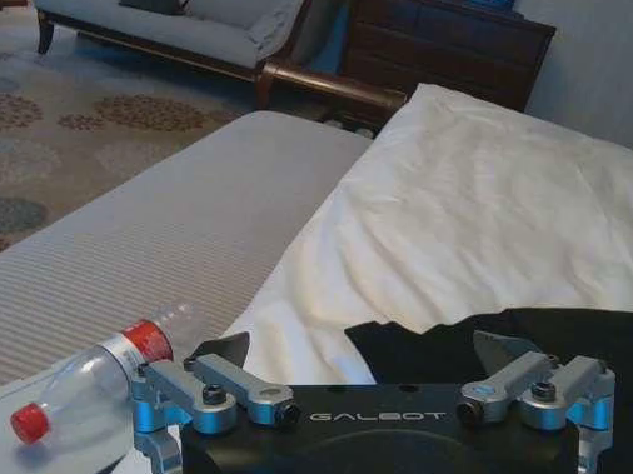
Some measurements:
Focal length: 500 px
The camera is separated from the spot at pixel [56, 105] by 244.5 centimetres.
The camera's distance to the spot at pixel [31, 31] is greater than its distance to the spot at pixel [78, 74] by 61.8 centimetres.
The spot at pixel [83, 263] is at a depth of 73.2 centimetres.
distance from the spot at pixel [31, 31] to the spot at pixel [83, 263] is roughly 362.7 centimetres
